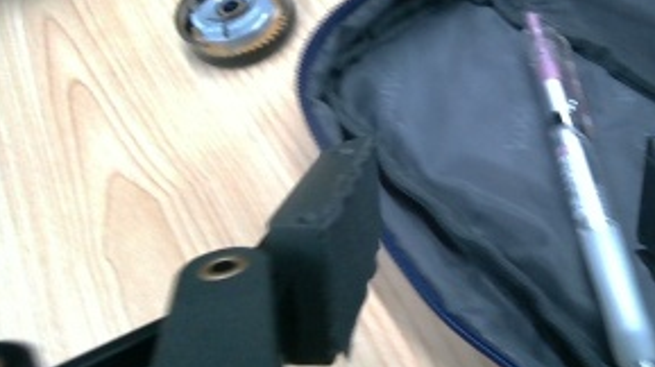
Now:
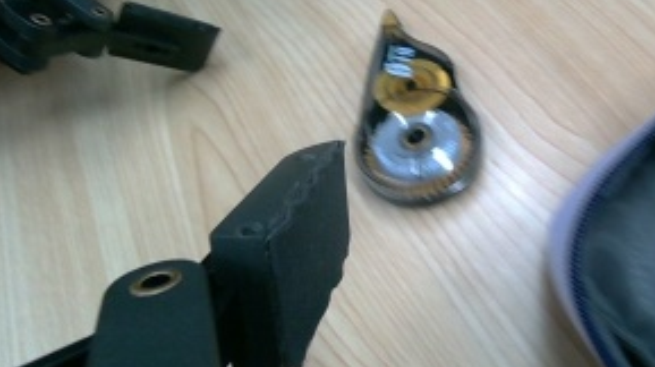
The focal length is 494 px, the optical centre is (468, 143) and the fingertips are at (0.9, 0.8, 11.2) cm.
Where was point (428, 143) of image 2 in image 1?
[242, 12]
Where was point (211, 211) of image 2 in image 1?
[56, 81]
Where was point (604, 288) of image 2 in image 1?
[357, 106]
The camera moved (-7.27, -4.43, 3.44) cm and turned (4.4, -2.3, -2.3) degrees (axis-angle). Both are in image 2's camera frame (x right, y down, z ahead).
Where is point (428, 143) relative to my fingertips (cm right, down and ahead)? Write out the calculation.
Match in image 1: (242, 12)
Lens distortion: small
Without the rotation = (242, 12) rotated by (-4.4, 2.3, 2.3) degrees = (274, 46)
Shift in x = 274 - 428 = -154 px
Pixels from centre = 274 - 468 = -194 px
Depth = (focal length * move right - pixels from centre * move ahead) / shift = (494 * (-7.27) - (-194) * 3.44) / (-154) = (-3591.38 - (-667.36)) / (-154) = -2924.02 / (-154) = 19.0 cm
Right of the camera = (x - centre x) * depth / focal length = (428 - 468) * 19.0 / 494 = -1.5 cm
Down from the camera = (y - centre y) * depth / focal length = (143 - 143) * 19.0 / 494 = 0.0 cm
From the fingertips = (right, down, depth) - fingertips = (-1.5, 0.0, 19.0) - (0.9, 0.8, 11.2) = (-2.4, -0.8, 7.8) cm
Would closing now pinch that exact spot? no
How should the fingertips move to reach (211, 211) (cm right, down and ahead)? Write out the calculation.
Match in image 1: (56, 81)
Lens distortion: small
Without the rotation = (56, 81) rotated by (-4.4, 2.3, 2.3) degrees = (93, 105)
Shift in x = 93 - 211 = -118 px
Pixels from centre = 93 - 468 = -375 px
Depth = (focal length * move right - pixels from centre * move ahead) / shift = (494 * (-7.27) - (-375) * 3.44) / (-118) = (-3591.38 - (-1290)) / (-118) = -2301.38 / (-118) = 19.5 cm
Right of the camera = (x - centre x) * depth / focal length = (211 - 468) * 19.5 / 494 = -10.1 cm
Down from the camera = (y - centre y) * depth / focal length = (211 - 143) * 19.5 / 494 = 2.7 cm
From the fingertips = (right, down, depth) - fingertips = (-10.1, 2.7, 19.5) - (0.9, 0.8, 11.2) = (-11.0, 1.9, 8.3) cm
Would closing now pinch that exact spot? no
